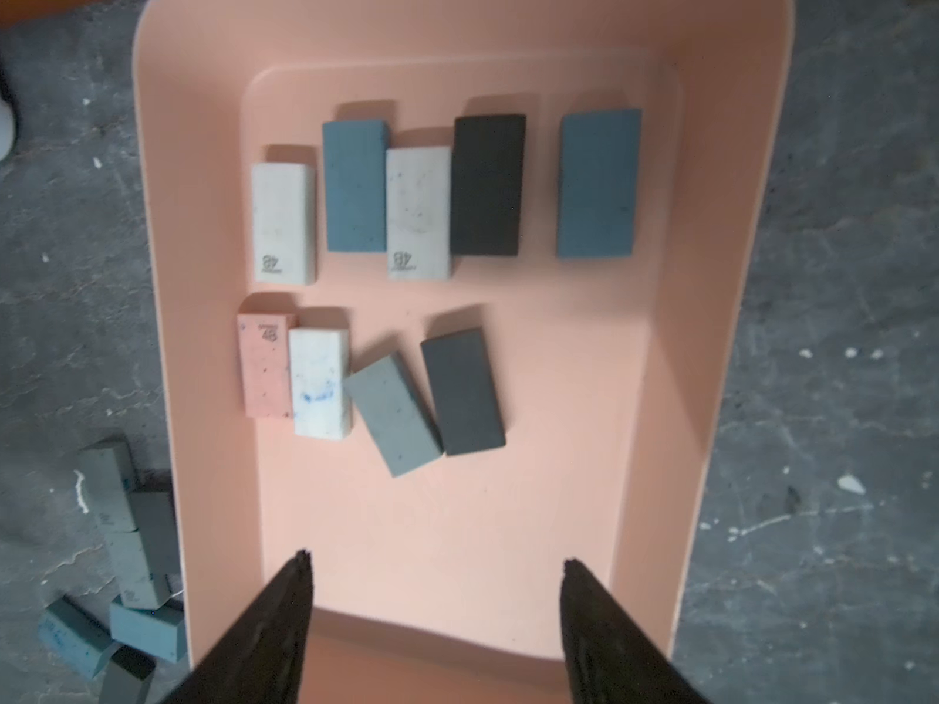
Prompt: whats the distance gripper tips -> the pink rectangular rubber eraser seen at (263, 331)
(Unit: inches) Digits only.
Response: 4.8

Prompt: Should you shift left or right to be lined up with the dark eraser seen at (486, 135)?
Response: right

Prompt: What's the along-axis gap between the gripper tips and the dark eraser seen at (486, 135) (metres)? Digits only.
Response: 0.093

